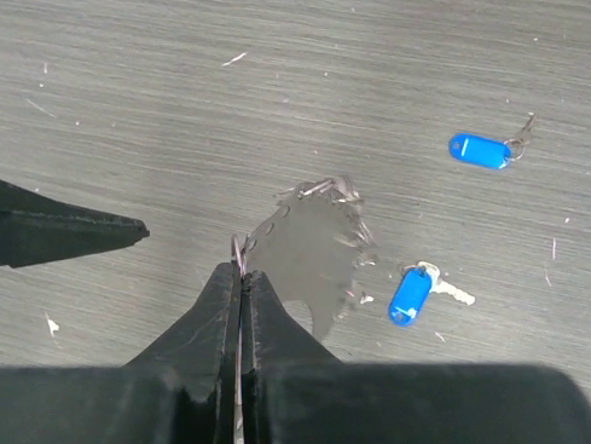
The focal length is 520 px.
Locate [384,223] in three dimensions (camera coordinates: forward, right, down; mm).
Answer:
(446, 74, 1)

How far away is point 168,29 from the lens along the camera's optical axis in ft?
1.578

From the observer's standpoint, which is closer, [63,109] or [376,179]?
[376,179]

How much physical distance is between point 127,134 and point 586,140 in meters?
0.393

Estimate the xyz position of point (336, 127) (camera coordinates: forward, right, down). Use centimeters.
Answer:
(45.8, 3.5, -8.2)

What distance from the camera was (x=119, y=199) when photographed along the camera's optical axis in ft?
1.528

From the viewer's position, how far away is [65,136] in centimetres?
47.6

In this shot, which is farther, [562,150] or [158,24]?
[158,24]

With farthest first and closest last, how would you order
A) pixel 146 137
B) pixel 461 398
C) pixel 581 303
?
pixel 146 137 > pixel 581 303 > pixel 461 398

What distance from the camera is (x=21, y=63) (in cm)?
48.9

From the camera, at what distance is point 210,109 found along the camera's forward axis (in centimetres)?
46.9

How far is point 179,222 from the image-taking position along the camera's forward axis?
459 millimetres

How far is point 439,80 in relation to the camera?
1.498 feet

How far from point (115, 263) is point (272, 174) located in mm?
162

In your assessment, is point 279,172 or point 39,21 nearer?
point 279,172

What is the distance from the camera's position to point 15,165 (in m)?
0.477

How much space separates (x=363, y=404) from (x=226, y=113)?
0.452m

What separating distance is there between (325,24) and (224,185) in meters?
0.170

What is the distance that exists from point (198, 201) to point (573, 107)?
1.059 ft

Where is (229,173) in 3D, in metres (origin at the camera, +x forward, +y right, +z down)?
(0.461, -0.060, -0.043)

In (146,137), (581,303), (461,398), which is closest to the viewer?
(461,398)

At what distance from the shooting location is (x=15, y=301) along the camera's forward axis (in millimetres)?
462

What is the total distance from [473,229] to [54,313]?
371 mm
